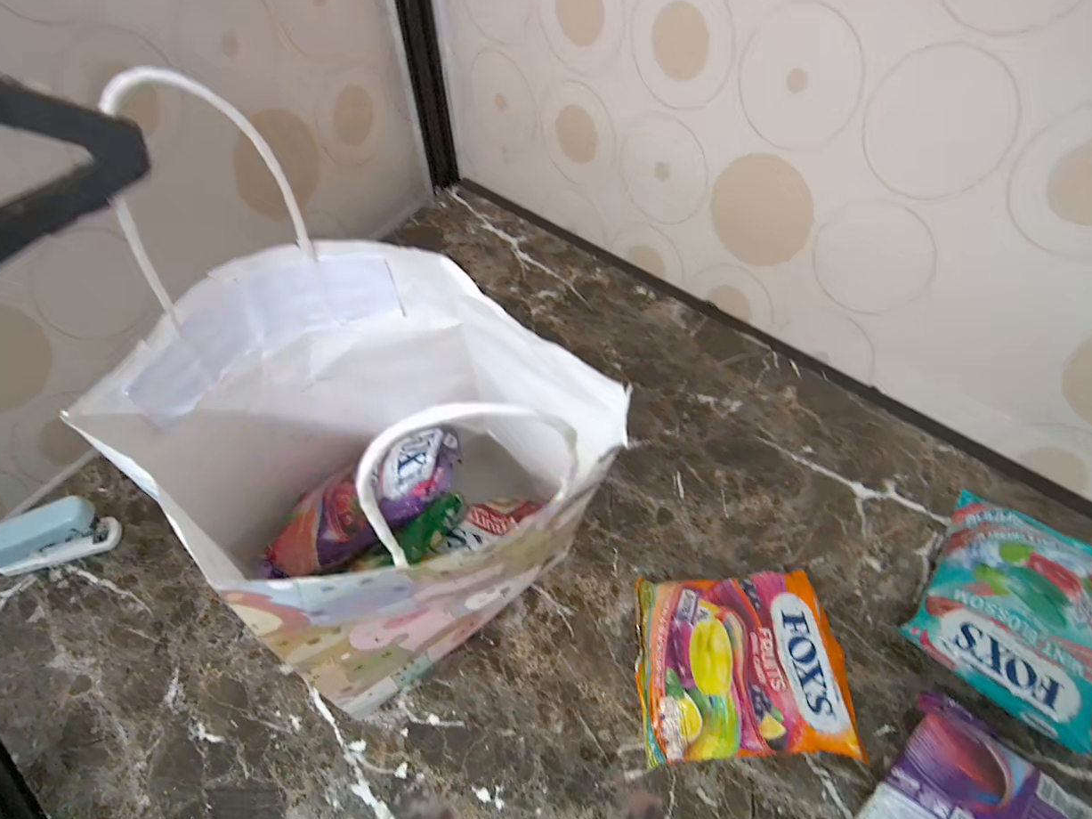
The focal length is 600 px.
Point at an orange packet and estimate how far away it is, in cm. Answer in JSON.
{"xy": [745, 675], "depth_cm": 42.4}
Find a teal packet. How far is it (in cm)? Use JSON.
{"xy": [1012, 604], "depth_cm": 43.5}
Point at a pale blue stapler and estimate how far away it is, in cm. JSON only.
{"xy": [46, 534], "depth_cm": 50.9}
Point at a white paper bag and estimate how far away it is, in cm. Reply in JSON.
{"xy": [282, 363], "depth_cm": 32.9}
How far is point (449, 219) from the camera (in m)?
0.756
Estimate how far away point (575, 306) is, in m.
0.668
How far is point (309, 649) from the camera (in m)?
0.292
